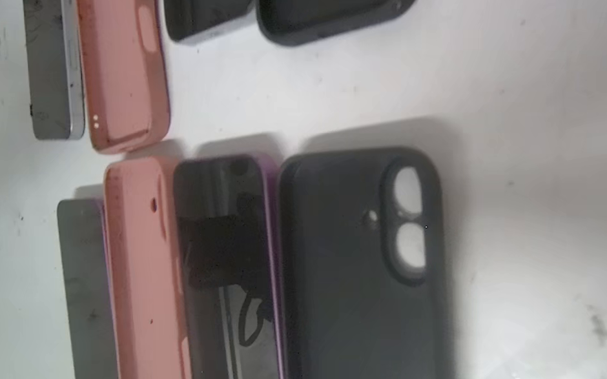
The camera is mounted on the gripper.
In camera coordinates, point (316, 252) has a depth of 17.5 cm.
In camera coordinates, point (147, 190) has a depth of 27.3 cm.
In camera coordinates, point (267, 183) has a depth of 18.7 cm.
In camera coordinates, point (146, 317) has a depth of 28.8 cm.
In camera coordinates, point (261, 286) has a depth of 19.5 cm.
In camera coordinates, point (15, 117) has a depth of 42.7 cm.
